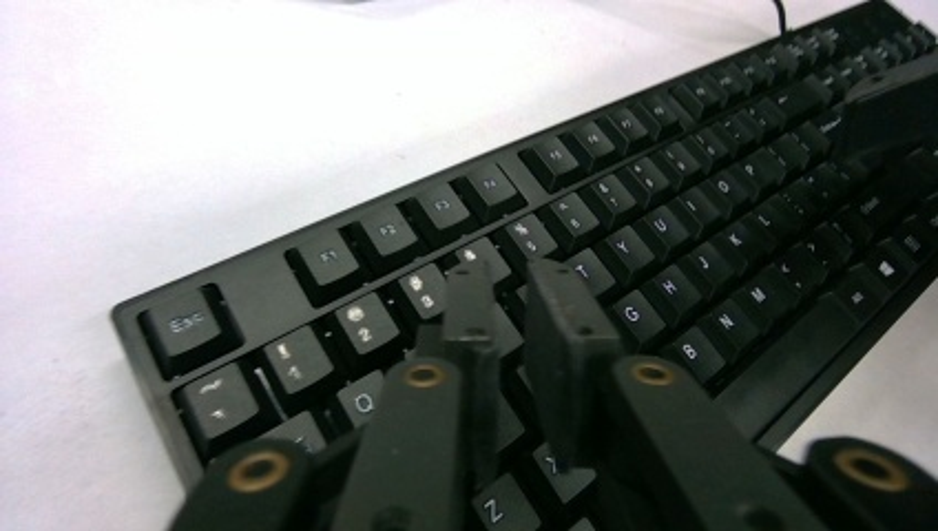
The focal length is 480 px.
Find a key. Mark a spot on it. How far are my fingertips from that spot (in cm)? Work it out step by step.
Where the fingertips would meet: at (509, 297), depth: about 11.4 cm
Key: at (330, 271), depth: about 13.0 cm
Forward = object depth - fingertip depth = 13.0 - 11.4 = 1.6 cm
Right of the fingertips: about -4.7 cm
Down from the fingertips: about -0.6 cm
Total distance = sqrt(forward^2 + right^2 + down^2) = sqrt(1.6^2 + (-4.7)^2 + (-0.6)^2) = 5.0 cm
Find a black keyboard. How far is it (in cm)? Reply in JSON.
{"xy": [746, 246], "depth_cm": 16.9}
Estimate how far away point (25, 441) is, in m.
0.117
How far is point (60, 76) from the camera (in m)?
0.169
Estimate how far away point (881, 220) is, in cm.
19.4
